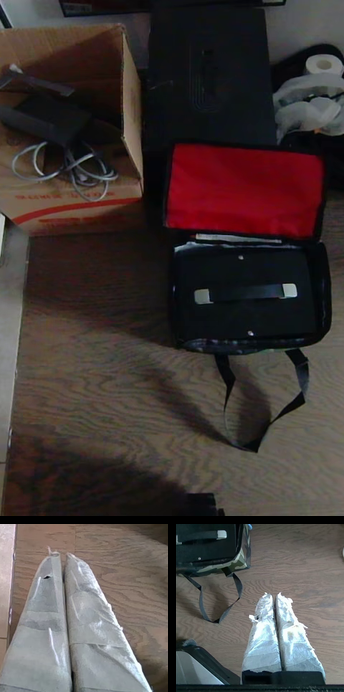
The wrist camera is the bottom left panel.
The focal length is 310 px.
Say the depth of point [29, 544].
approx. 65.8 cm

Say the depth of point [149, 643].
approx. 68.5 cm

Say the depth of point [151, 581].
approx. 69.6 cm

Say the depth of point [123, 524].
approx. 69.7 cm

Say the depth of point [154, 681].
approx. 68.3 cm

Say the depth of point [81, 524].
approx. 68.1 cm

